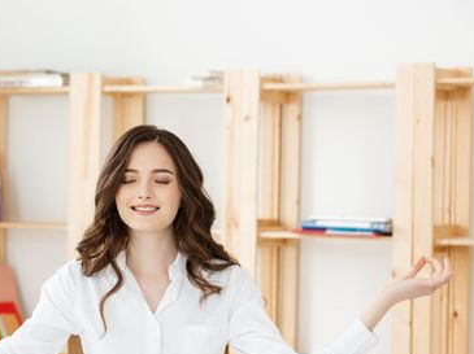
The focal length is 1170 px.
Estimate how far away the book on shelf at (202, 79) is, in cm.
452.0
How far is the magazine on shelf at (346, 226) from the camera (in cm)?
427.3
